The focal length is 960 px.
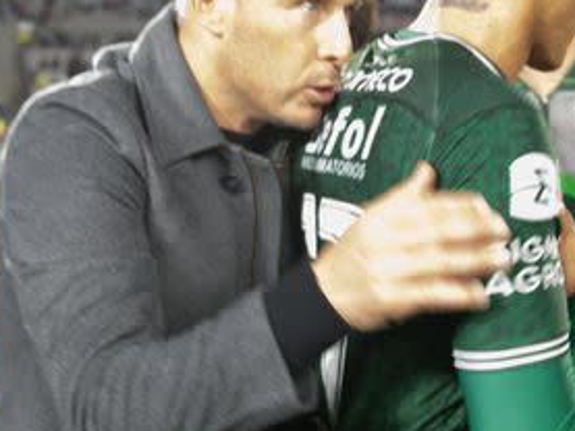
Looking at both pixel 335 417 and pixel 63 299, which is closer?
pixel 63 299

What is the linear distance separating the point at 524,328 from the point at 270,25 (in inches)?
24.4

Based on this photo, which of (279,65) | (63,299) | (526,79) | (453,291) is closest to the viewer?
(453,291)

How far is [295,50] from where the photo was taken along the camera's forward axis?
5.12 ft

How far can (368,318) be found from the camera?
3.85ft

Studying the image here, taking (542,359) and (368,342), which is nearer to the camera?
(542,359)

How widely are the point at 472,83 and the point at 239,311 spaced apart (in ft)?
1.61

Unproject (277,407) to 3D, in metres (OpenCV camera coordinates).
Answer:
(-0.01, 0.24, 1.23)

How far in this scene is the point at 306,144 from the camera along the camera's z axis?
1714 mm

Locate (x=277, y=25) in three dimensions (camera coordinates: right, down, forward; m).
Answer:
(-0.02, -0.31, 1.55)

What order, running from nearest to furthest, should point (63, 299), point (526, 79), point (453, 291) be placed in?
point (453, 291), point (63, 299), point (526, 79)

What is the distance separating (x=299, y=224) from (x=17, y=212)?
1.90ft

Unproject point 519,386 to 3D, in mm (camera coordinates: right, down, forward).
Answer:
(313, 228, 1332)

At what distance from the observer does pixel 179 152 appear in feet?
5.00

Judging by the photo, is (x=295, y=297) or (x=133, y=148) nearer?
(x=295, y=297)

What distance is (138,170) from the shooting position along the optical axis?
58.0 inches

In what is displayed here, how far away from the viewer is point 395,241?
1.11 metres

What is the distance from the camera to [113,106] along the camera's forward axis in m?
1.49

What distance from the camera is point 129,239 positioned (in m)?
1.37

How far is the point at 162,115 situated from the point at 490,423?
68 centimetres

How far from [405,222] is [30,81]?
32.4 m

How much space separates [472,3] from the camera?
1.61 meters

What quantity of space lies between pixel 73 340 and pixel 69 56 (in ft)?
115
